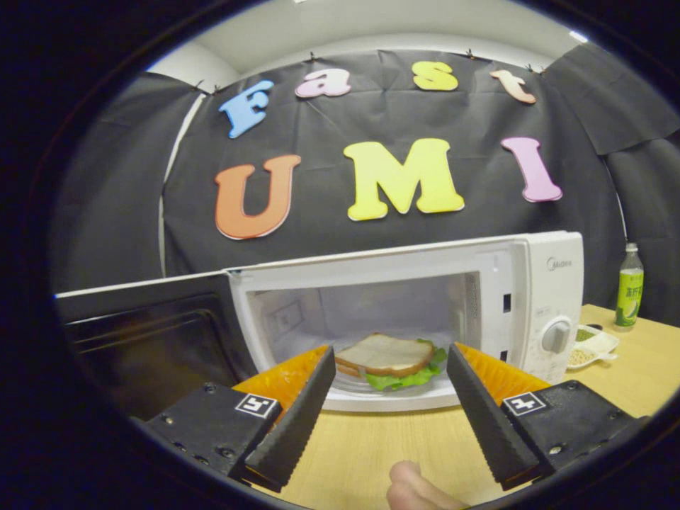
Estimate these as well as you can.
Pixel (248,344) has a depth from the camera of 276 millimetres.
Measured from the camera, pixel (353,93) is 682 millimetres away.
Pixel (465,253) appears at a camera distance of 199 millimetres.
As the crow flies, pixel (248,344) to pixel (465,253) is 303 millimetres.
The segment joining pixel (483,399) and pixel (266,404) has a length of 92 millimetres.
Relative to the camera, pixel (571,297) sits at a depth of 141 millimetres.
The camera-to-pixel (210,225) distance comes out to 646 millimetres.
